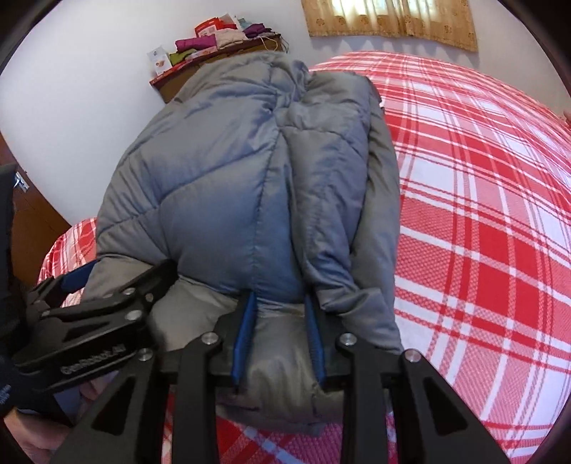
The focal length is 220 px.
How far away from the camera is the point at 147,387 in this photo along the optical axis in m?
0.05

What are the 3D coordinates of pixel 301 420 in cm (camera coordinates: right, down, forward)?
(0.9, 7.4, 6.8)

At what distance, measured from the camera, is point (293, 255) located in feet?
0.34

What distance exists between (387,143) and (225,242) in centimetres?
11.2

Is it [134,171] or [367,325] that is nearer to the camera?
[367,325]

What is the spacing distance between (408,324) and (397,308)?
1.2 cm

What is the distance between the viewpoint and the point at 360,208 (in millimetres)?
99

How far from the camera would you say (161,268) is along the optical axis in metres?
0.12

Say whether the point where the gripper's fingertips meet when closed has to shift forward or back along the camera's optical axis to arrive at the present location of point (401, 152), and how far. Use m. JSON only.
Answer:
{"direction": "forward", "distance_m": 0.052}

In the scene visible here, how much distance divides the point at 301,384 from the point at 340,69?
0.68 m

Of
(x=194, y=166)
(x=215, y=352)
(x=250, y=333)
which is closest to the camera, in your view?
(x=215, y=352)

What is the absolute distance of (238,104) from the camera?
0.13 metres

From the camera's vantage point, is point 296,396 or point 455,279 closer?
point 296,396

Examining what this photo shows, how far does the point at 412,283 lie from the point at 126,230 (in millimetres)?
187

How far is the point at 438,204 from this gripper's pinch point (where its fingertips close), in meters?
0.14

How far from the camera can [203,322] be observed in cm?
9.9

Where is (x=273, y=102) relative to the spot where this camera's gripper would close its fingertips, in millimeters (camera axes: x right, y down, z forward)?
(-5, -139, 6)

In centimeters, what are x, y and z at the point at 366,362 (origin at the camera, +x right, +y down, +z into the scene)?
(2.9, 4.0, 6.1)

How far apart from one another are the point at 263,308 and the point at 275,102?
0.460ft

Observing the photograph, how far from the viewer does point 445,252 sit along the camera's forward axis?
11.3cm

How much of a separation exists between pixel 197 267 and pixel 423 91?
47.2cm

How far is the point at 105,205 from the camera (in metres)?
0.13

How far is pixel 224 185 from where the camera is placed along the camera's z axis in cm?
10.3

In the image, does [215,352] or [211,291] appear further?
[211,291]

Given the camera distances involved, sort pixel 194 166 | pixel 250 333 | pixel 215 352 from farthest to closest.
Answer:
pixel 194 166 → pixel 250 333 → pixel 215 352

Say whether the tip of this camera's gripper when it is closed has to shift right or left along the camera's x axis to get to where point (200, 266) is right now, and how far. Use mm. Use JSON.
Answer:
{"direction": "left", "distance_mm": 44}

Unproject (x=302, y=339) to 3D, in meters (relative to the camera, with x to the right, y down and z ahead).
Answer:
(0.010, 0.042, 0.088)
